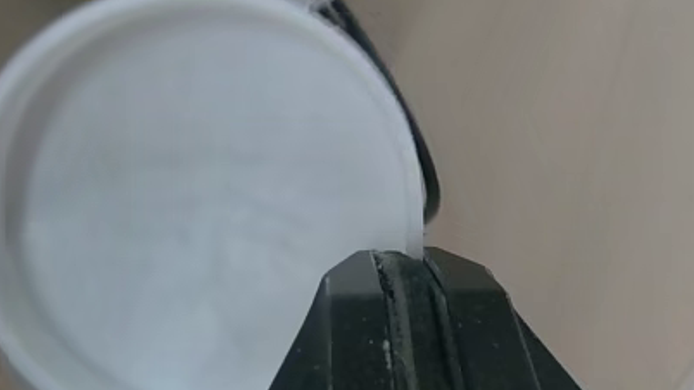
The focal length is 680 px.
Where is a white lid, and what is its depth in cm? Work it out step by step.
Position in the image: (189, 149)
Edges: (22, 372), (328, 28)
Apparent size = sqrt((328 - 22)^2 + (372 - 28)^2) = 460 px
Physical size ≈ 6.5 cm
Distance = focal length * physical size / apparent size = 680 * 6.5 / 460 = 9.6 cm
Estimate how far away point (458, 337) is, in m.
0.068
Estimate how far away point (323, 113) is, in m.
0.103
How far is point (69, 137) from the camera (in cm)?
9.6
